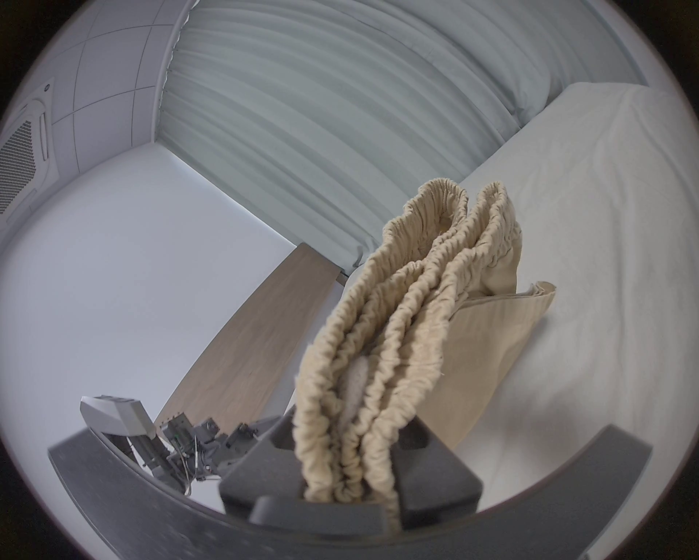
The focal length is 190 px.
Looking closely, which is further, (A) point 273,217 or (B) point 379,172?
(A) point 273,217

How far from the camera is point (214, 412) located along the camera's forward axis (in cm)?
63.6

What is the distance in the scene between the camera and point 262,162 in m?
1.115

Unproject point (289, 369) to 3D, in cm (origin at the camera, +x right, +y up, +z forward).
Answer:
(-31.8, -48.1, 94.0)

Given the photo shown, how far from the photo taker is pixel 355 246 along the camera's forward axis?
1361 millimetres

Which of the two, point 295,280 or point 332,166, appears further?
point 295,280

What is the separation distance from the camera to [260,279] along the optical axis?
1201 millimetres

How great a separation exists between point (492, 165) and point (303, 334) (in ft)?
4.323

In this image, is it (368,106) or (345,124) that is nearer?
(368,106)

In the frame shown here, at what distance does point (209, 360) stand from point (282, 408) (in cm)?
43.4

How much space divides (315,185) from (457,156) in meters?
0.864

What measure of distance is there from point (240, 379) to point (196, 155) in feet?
5.744

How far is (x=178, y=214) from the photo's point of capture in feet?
3.417

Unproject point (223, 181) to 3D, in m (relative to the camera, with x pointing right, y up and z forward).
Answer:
(-1.010, 0.795, 1.246)

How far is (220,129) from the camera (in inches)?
38.79

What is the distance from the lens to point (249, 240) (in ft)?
4.260

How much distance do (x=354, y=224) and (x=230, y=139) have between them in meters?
1.123

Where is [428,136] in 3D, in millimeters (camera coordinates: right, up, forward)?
(406, 734, 777)

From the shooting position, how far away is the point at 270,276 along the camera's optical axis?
117.9 centimetres

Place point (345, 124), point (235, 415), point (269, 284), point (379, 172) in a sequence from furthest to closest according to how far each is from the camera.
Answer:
1. point (269, 284)
2. point (379, 172)
3. point (345, 124)
4. point (235, 415)

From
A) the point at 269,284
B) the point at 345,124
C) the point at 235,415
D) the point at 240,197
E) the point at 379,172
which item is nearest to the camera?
the point at 235,415

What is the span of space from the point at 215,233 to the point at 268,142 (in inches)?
28.67

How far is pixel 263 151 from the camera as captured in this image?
105.9 centimetres
